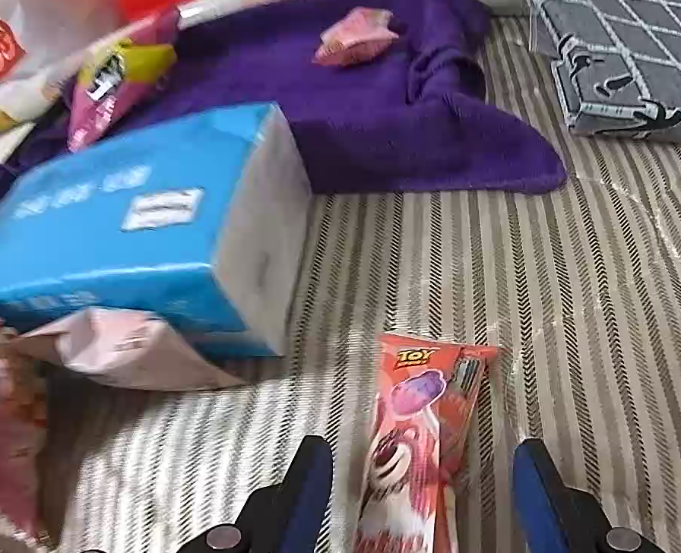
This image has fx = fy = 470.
<question>Let me know the depth of the spot at (524, 410).</question>
<answer>13.2 centimetres</answer>
<question>depth check: the spot at (384, 39) beyond the spot at (124, 254)? True or false?</question>
<answer>True</answer>
<question>Camera-to-spot at (374, 369) range?</question>
<answer>15.4 centimetres</answer>
<question>Could you estimate how far the spot at (425, 80) is from the camera?</question>
<answer>19.9 centimetres</answer>
<question>does the spot at (416, 43) exceed 60 centimetres in distance from the camera
True or false?</question>
<answer>False</answer>
<question>In this picture, how far from the camera is the spot at (264, 457)?</question>
<answer>14.3 centimetres</answer>
<question>Tell me how far it is between the spot at (374, 369) and the spot at (124, 254).</question>
<answer>8.9 centimetres</answer>
